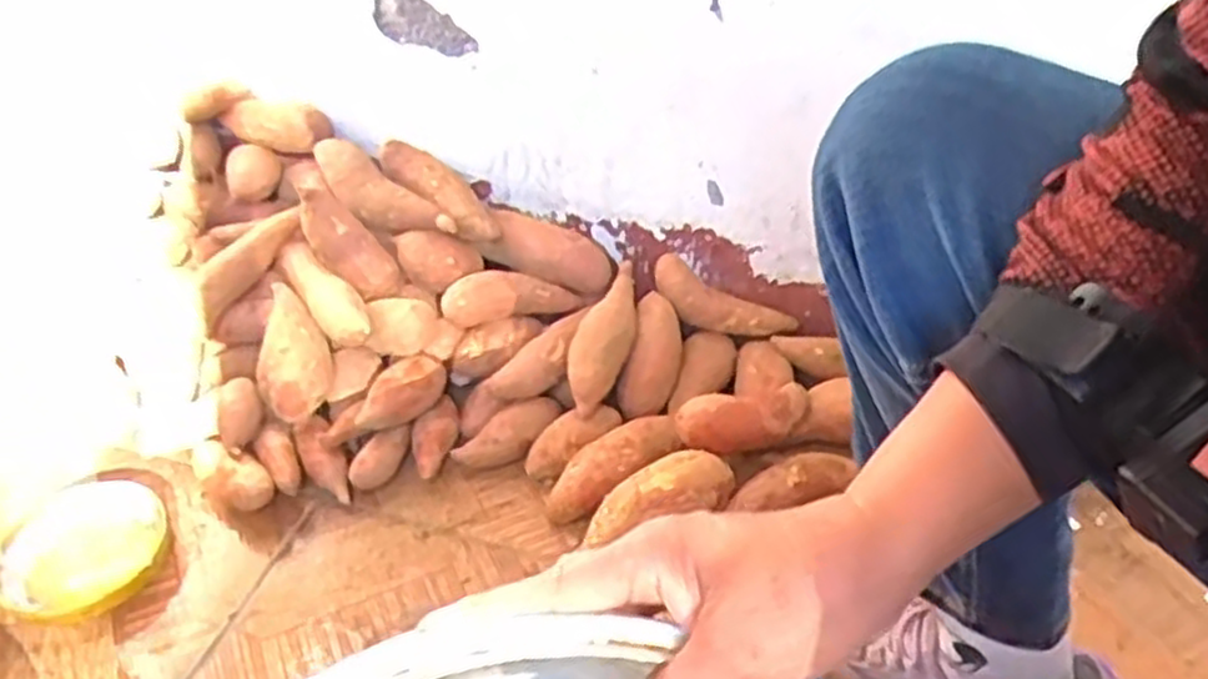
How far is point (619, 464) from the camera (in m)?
0.775
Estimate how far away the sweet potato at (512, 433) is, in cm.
82.7
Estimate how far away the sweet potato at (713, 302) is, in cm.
88.9
